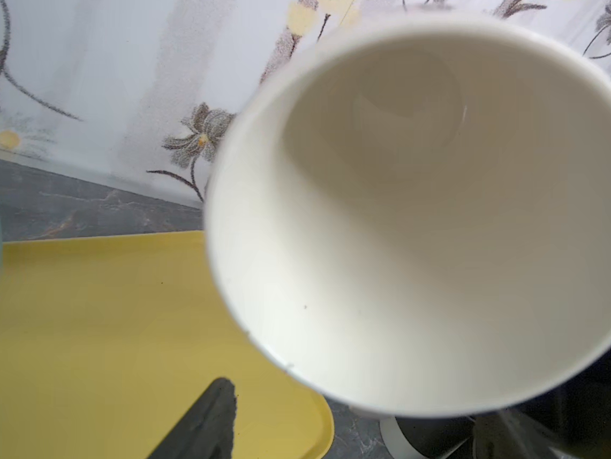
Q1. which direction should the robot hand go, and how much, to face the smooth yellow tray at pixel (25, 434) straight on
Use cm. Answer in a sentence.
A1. To aim the arm at the smooth yellow tray, jog it 20.7 centimeters left and 14.1 centimeters down.

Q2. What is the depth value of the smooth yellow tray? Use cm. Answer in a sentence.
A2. The camera sees the smooth yellow tray at a depth of 22.5 centimeters.

